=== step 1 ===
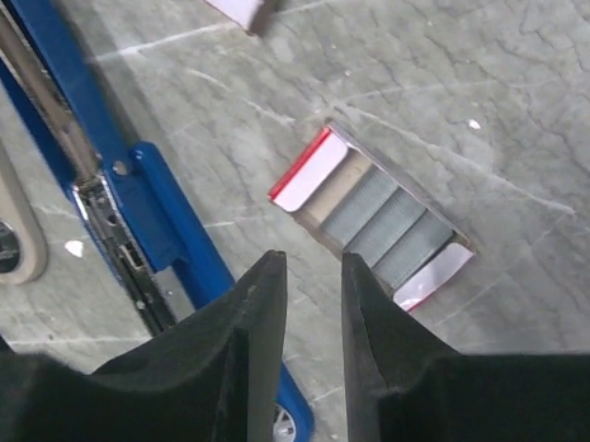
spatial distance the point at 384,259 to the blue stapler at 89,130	118 mm
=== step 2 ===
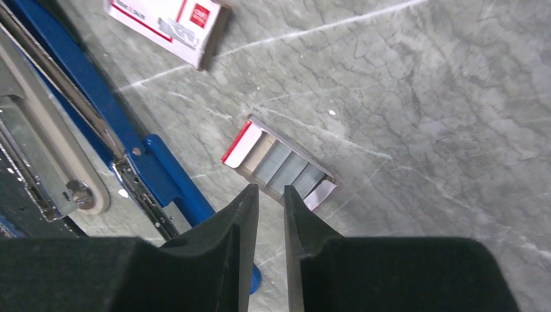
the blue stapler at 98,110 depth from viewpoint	177 mm
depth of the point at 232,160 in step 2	189 mm
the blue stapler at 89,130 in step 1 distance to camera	205 mm
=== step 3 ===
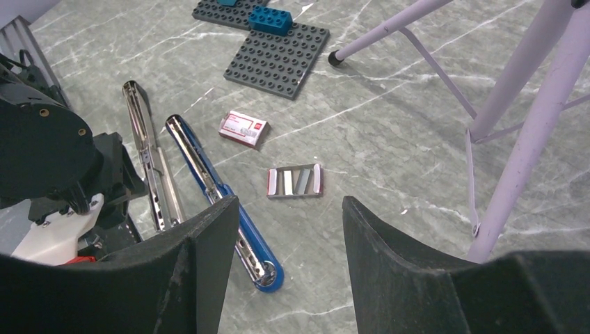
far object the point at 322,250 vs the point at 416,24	the point at 416,24
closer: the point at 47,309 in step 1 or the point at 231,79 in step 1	the point at 231,79 in step 1
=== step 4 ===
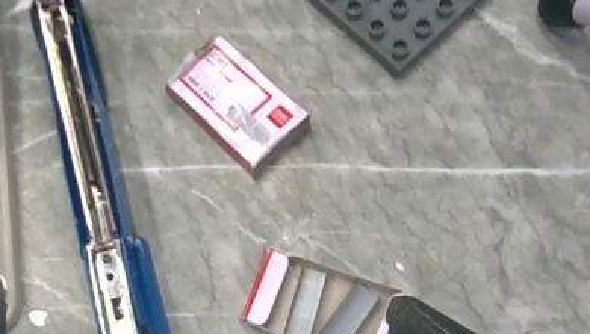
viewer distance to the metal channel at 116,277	294 mm
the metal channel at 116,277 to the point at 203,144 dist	85 mm
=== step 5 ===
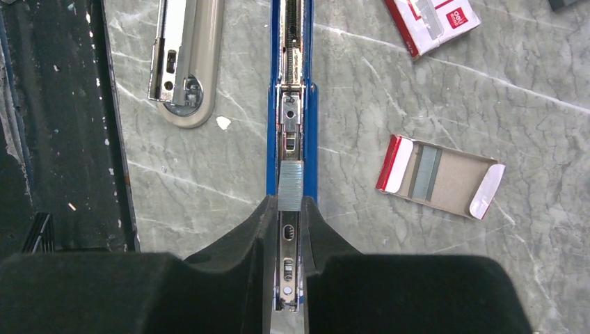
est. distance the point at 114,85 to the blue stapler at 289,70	125 mm
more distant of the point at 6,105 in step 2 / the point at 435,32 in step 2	the point at 6,105 in step 2
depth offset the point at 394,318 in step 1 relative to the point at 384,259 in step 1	-112 mm
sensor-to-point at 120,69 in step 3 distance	553 mm
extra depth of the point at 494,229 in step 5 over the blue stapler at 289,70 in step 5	30 mm
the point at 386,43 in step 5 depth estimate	193 mm
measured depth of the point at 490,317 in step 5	29 mm
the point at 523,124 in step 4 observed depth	342 mm
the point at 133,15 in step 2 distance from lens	163 mm
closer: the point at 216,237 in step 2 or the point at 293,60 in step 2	the point at 216,237 in step 2
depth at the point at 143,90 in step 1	220 mm
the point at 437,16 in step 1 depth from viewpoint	179 mm
